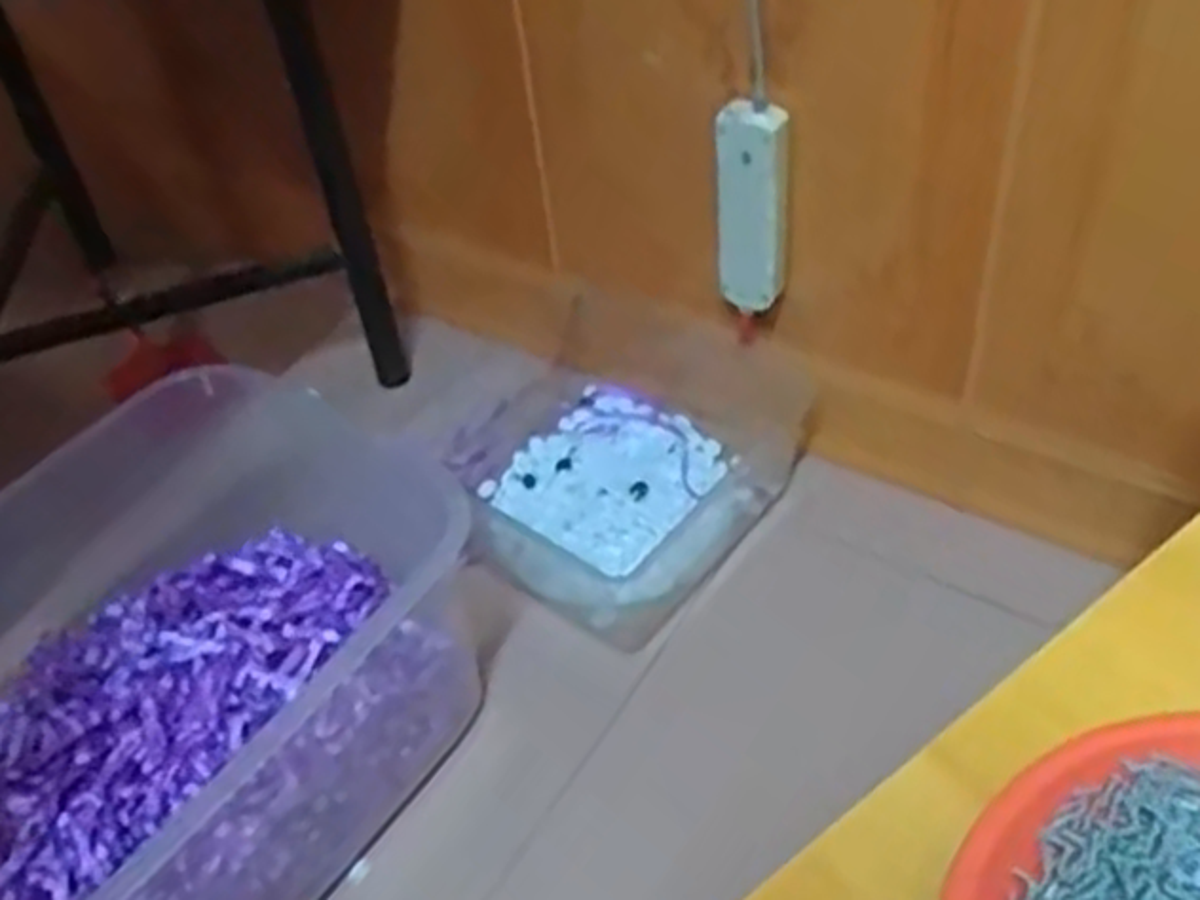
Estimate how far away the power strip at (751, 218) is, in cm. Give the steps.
Edges: (751, 99), (747, 312)
Real size ≈ 18.0 cm
Size in pixels = √((751 - 747)² + (312 - 99)²) = 213 px
Focal length ≈ 1200 px
Depth = focal length · real size / size in pixels = 1200 · 18.0 / 213 = 101.4 cm
